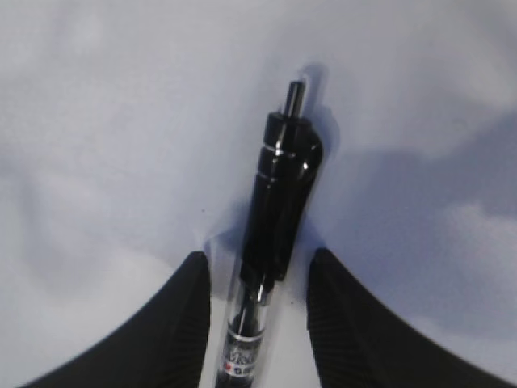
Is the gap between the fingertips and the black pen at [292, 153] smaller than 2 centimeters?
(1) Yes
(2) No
2
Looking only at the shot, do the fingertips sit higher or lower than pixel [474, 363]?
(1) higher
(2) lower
1
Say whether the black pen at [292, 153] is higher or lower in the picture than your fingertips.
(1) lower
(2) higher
2
